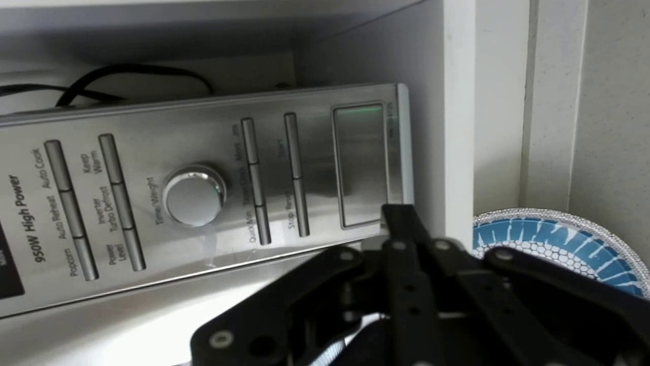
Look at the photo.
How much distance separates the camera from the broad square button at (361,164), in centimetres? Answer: approximately 20.7 centimetres
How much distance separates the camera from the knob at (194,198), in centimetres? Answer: approximately 17.0 centimetres
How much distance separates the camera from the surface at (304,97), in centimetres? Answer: approximately 18.7 centimetres
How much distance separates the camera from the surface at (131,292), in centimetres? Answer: approximately 18.3 centimetres
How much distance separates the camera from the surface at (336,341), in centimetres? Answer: approximately 11.5 centimetres
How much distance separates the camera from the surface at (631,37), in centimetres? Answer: approximately 57.7 centimetres
